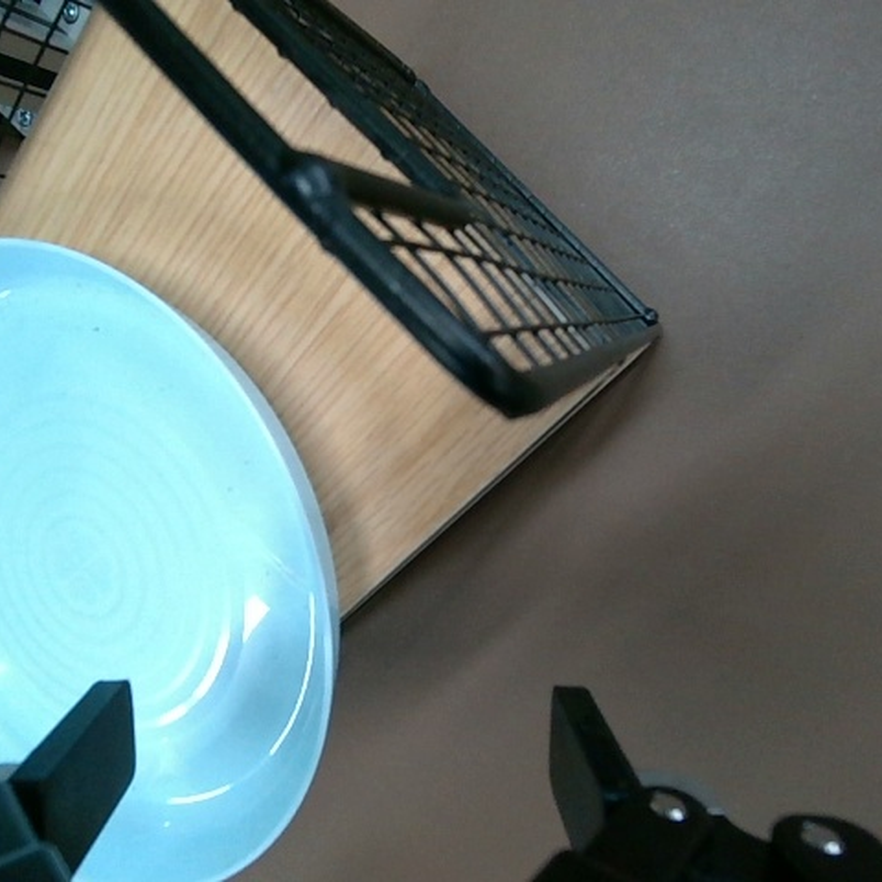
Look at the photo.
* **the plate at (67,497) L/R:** left
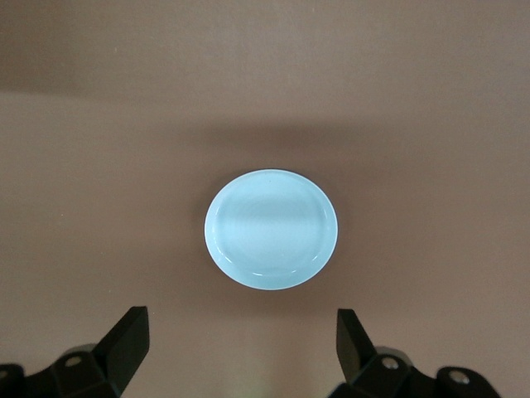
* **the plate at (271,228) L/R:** right
